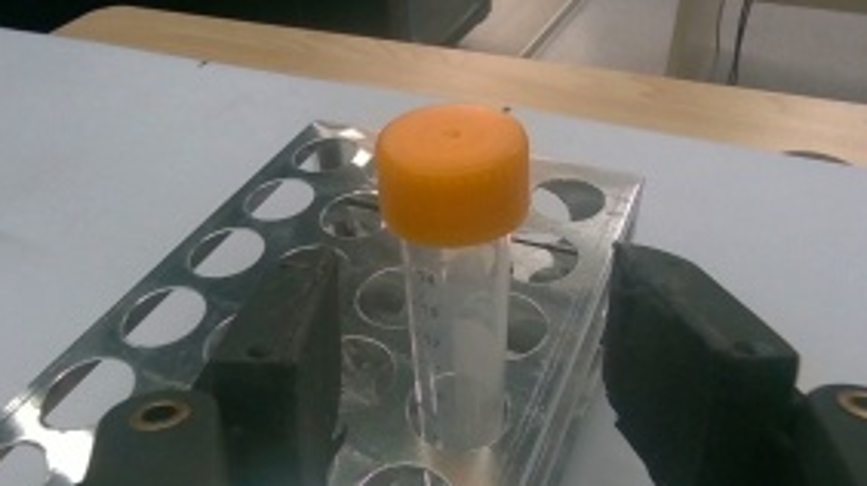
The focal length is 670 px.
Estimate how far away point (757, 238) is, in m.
0.266
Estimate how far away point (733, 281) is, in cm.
25.1
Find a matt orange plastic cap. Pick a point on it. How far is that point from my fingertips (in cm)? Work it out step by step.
Where the fingertips would meet: at (479, 346), depth ≈ 11.2 cm
Matt orange plastic cap: at (453, 152), depth ≈ 8.7 cm
Ahead = object depth - fingertip depth = 8.7 - 11.2 = -2.5 cm
Right of the fingertips ≈ -0.5 cm
Down from the fingertips ≈ -2.7 cm
Total distance = √(ahead² + right² + down²) = √((-2.5)² + (-0.5)² + (-2.7)²) = 3.7 cm
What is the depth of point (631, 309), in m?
0.097
